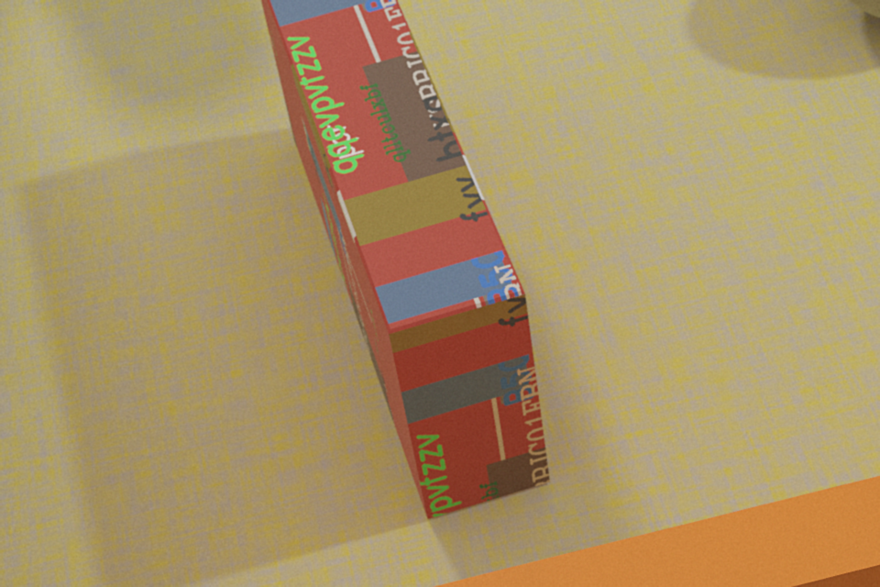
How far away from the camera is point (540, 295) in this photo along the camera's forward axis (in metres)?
0.645

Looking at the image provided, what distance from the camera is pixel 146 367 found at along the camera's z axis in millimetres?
645

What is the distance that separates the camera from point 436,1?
2.454 ft

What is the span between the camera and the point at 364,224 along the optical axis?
1.830ft

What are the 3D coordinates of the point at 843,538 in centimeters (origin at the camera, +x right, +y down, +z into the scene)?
(7.9, 4.8, 39.9)

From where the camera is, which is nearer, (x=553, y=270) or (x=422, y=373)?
(x=422, y=373)

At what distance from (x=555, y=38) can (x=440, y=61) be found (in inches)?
1.63

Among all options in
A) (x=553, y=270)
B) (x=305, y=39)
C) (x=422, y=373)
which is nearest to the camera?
(x=422, y=373)

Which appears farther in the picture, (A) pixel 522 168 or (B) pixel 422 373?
(A) pixel 522 168

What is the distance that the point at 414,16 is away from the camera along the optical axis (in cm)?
74.4

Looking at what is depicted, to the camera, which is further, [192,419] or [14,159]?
[14,159]

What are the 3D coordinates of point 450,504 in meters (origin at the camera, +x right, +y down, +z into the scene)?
(0.003, 0.061, 0.590)

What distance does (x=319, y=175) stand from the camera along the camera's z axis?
2.049 ft

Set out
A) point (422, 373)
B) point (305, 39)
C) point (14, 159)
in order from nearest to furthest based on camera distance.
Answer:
point (422, 373) → point (305, 39) → point (14, 159)

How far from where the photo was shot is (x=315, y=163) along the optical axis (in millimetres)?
625

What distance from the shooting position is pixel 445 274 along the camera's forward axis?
1.777ft

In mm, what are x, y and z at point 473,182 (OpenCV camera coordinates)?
(9, -30, 564)

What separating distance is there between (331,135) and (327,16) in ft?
0.172

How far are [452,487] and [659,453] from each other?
6.3 centimetres

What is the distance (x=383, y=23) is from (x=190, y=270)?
11.4 centimetres

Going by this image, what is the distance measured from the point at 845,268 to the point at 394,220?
0.528 ft

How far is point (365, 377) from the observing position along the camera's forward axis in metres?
0.631

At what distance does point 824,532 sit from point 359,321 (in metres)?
0.260
